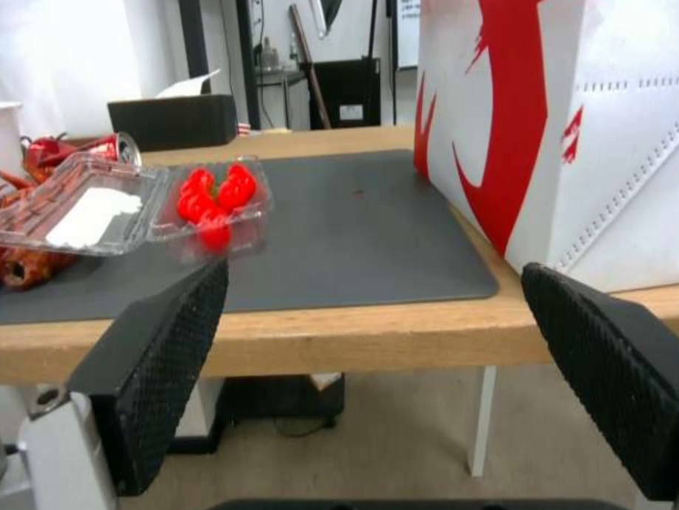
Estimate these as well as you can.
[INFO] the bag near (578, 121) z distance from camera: 7.4 inches
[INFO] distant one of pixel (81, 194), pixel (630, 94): pixel (81, 194)
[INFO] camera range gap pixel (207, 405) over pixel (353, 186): 29.0 inches
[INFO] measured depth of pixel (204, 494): 42.0 inches
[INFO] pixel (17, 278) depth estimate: 10.8 inches
